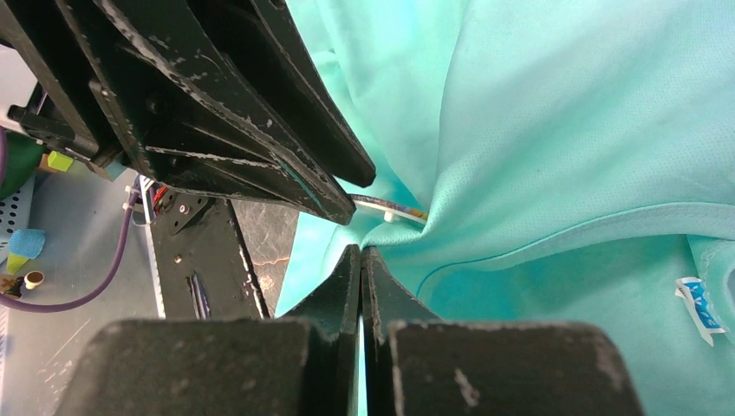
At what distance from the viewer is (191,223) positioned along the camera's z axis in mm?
400

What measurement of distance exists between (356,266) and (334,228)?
17.7cm

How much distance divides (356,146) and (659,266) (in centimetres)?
16.5

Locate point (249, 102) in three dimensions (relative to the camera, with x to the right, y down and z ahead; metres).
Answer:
(-0.037, -0.034, 0.118)

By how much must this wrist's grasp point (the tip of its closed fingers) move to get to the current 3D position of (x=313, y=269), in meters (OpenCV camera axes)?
(-0.040, 0.030, 0.145)

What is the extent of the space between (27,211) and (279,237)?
573 millimetres

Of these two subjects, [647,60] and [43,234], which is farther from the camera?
[43,234]

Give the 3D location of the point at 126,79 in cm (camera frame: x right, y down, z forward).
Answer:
(-7.2, -3.9, 11.1)

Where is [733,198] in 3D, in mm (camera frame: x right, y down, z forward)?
(163, -5, 165)

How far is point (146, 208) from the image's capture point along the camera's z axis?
45.5cm

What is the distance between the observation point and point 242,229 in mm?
363

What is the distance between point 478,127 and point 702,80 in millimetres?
110

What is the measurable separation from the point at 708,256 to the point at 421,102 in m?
0.176

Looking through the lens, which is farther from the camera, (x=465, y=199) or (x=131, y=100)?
(x=465, y=199)

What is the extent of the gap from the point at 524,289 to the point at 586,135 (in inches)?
3.64

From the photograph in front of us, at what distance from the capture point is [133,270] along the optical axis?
0.434 meters

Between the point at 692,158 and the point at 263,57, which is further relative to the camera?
the point at 692,158

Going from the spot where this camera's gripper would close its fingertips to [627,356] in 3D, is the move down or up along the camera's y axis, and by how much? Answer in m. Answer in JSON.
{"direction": "down", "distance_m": 0.057}

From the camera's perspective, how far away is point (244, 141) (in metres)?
0.134

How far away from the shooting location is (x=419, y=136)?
0.247m

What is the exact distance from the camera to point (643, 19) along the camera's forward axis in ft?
0.602

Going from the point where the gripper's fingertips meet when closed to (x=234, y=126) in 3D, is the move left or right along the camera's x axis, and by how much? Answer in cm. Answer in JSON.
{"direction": "left", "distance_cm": 4.4}

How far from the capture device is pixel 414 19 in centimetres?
28.6

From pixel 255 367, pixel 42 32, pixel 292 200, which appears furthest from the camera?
pixel 292 200

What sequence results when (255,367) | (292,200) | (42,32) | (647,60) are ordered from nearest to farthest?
(255,367) → (42,32) → (292,200) → (647,60)

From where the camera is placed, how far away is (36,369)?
19.00 inches

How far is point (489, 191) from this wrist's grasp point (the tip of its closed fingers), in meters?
0.064
